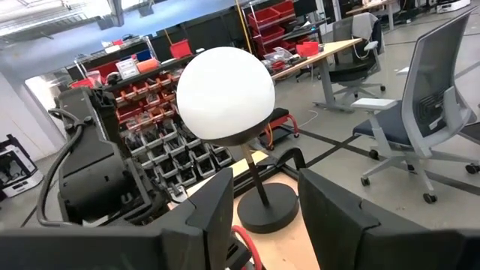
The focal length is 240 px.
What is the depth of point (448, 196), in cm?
142.4
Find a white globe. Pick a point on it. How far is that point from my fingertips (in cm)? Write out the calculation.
Where the fingertips would meet: at (264, 177), depth ≈ 10.9 cm
White globe: at (226, 90), depth ≈ 42.7 cm
Ahead = object depth - fingertip depth = 42.7 - 10.9 = 31.8 cm
Right of the fingertips ≈ -3.7 cm
Down from the fingertips ≈ -9.9 cm
Total distance = √(ahead² + right² + down²) = √(31.8² + (-3.7)² + (-9.9)²) = 33.5 cm
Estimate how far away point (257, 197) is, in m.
0.62
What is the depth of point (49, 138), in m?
4.74
